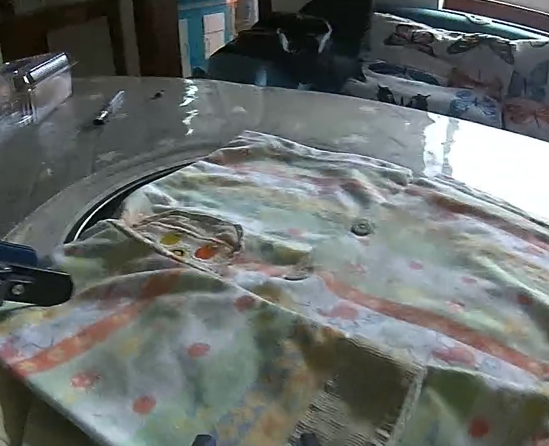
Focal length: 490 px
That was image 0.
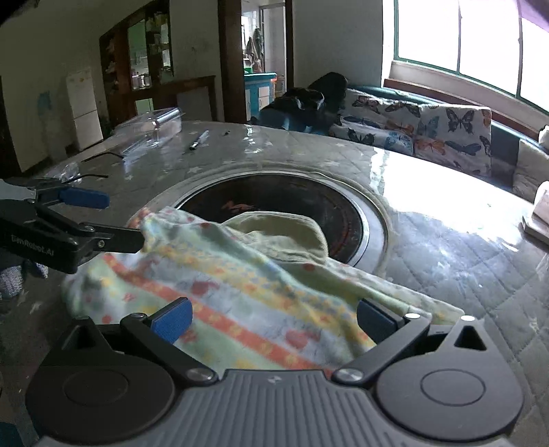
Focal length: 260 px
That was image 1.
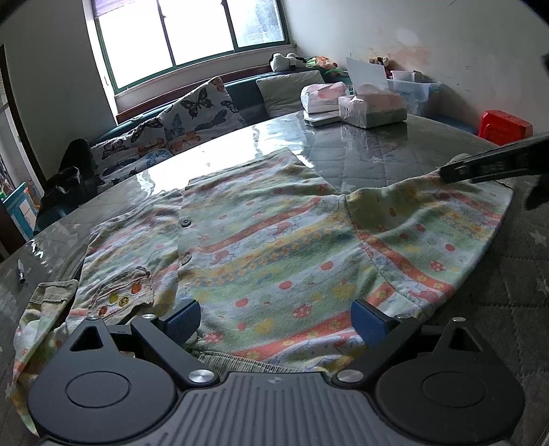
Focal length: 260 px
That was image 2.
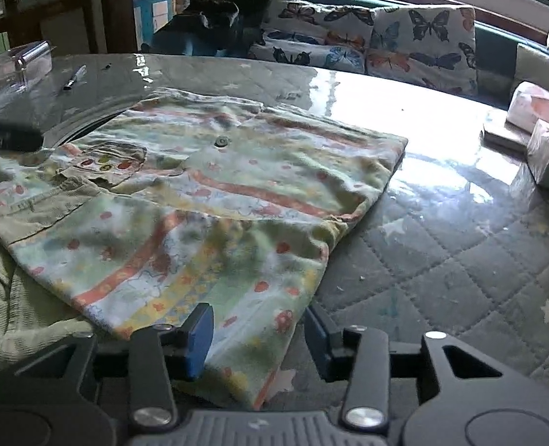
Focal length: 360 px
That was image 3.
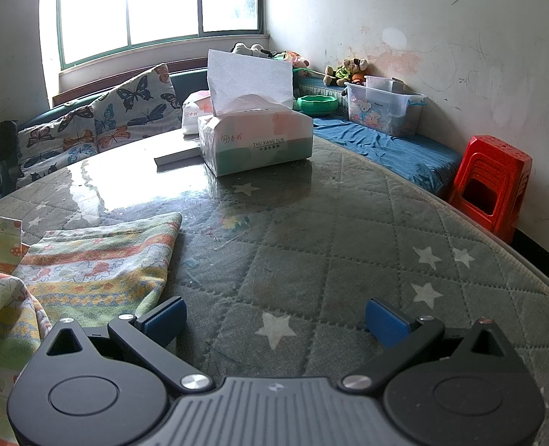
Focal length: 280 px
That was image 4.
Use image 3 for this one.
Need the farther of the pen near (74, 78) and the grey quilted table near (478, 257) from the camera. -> the pen
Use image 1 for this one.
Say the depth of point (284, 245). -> 22.7 cm
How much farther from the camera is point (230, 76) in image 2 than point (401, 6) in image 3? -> 47.4 cm
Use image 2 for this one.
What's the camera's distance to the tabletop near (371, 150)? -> 34.3 cm
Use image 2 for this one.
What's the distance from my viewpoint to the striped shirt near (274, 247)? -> 21.8 cm
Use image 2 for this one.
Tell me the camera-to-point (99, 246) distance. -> 29.4 cm
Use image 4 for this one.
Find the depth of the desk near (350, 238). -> 20.8 cm
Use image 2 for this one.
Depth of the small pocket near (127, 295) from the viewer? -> 21.2 cm
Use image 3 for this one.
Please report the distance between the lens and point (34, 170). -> 30.0 cm
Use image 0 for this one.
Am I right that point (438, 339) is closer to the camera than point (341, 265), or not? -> yes
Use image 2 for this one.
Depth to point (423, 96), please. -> 122.9 cm
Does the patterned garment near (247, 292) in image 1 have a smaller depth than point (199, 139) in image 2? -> yes
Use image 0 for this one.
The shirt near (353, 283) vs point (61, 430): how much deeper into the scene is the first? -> 10.3 cm
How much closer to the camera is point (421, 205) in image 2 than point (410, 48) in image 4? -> 100.8 cm
